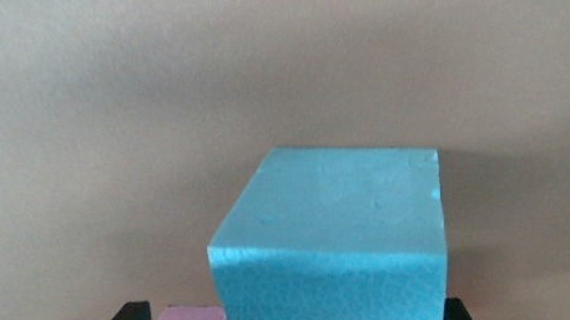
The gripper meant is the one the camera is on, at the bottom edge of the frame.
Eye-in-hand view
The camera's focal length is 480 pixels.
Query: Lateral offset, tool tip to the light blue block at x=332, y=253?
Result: Right by 1.2 centimetres
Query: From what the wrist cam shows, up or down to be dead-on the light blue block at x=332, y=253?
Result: Up
